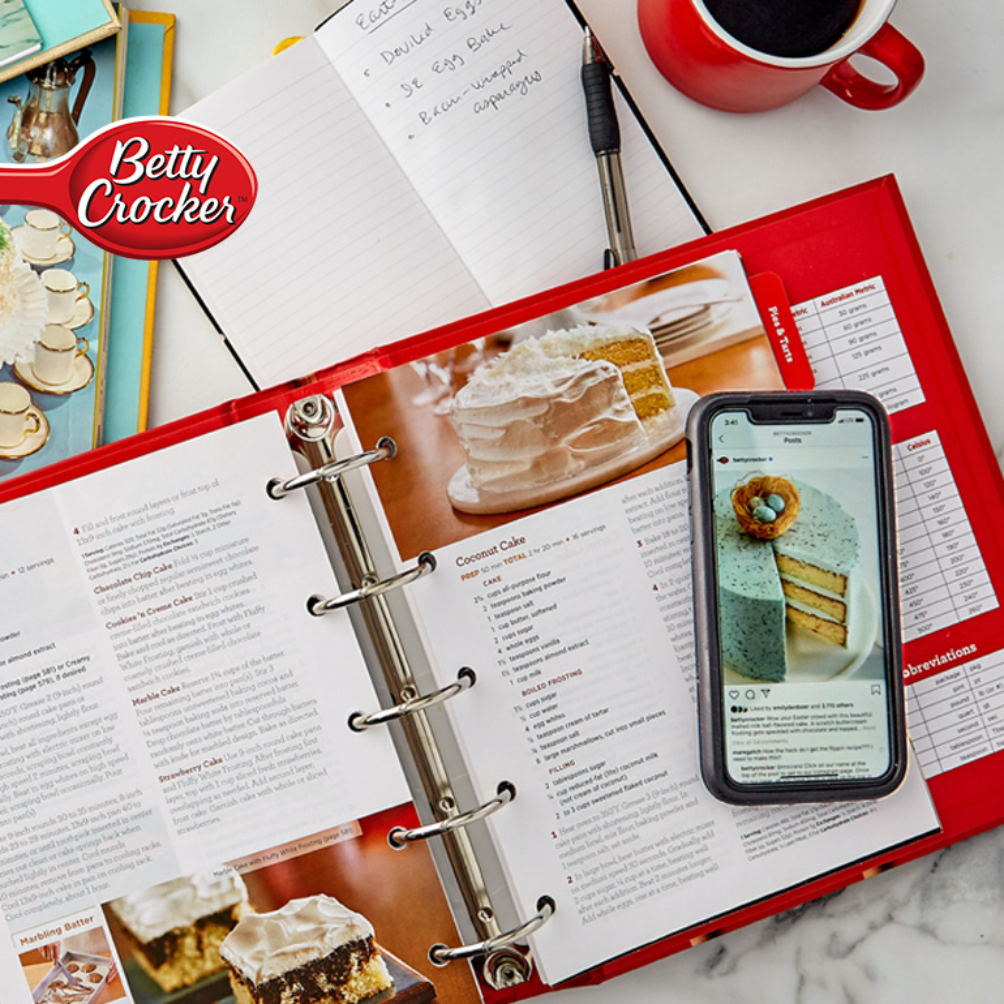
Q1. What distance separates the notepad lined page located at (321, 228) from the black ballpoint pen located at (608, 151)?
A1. 11.9 centimetres

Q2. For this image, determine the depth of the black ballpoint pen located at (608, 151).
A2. 57.8 centimetres

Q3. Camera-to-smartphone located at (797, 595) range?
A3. 53.5 centimetres

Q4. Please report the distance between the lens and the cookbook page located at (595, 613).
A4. 54.2 centimetres

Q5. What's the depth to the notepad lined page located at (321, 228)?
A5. 58.0 centimetres

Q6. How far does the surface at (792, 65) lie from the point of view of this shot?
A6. 54.4 centimetres

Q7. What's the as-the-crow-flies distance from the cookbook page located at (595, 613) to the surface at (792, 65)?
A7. 21.9 centimetres

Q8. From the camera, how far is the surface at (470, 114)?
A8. 58.2 centimetres

